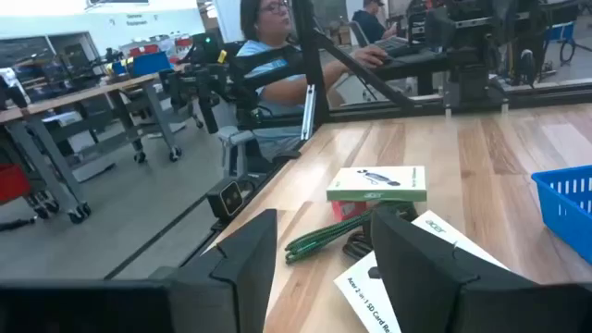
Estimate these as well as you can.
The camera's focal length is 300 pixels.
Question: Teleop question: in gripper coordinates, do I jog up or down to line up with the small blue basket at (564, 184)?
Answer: You'd move down.

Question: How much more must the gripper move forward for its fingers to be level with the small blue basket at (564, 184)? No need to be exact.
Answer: Around 7 inches forward.

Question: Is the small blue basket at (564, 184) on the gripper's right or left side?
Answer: From what I can see, right.

